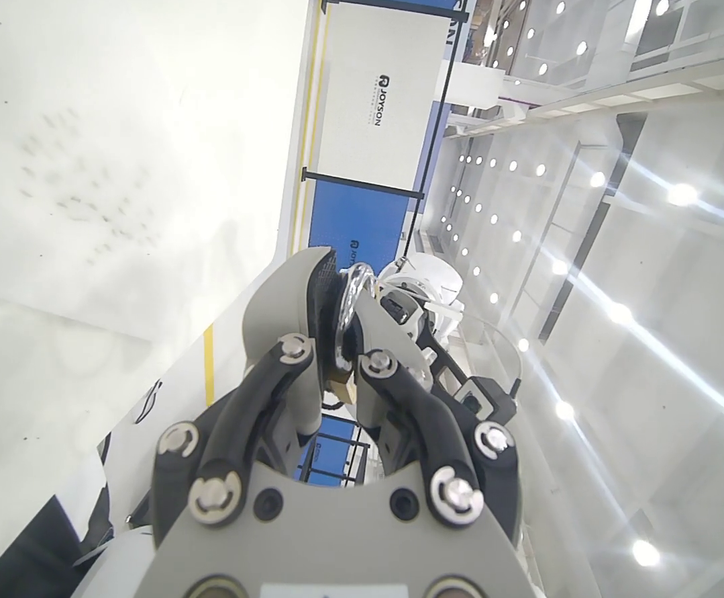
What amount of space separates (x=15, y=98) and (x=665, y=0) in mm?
10728

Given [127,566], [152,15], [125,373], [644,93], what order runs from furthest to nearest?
1. [644,93]
2. [127,566]
3. [125,373]
4. [152,15]

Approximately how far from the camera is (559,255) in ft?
27.778

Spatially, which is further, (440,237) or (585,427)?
(440,237)

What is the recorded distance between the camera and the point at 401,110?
8.774 ft

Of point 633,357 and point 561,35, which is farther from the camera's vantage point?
point 561,35

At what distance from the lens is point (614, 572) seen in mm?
6209

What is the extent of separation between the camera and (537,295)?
8.865 meters

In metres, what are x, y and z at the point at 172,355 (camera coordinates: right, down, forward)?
(-0.238, 0.072, 0.390)

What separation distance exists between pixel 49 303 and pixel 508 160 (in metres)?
11.816

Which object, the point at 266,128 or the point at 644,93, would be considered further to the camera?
the point at 644,93

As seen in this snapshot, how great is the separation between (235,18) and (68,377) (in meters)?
0.382

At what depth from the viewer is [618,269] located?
24.121ft

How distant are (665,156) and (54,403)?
965.0 cm

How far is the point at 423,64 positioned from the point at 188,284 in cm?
292.0

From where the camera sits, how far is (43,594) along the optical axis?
21.10 inches

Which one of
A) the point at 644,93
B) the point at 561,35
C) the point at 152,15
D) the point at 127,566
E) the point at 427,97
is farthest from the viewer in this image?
the point at 561,35

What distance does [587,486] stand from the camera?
705.9 centimetres

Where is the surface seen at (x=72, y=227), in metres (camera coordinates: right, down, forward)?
(-0.197, -0.048, 0.198)

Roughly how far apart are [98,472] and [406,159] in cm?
290.6

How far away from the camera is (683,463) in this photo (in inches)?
224.87

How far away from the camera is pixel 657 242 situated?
21.796 ft

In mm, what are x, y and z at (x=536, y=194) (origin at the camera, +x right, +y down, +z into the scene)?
(4990, -2979, 9173)
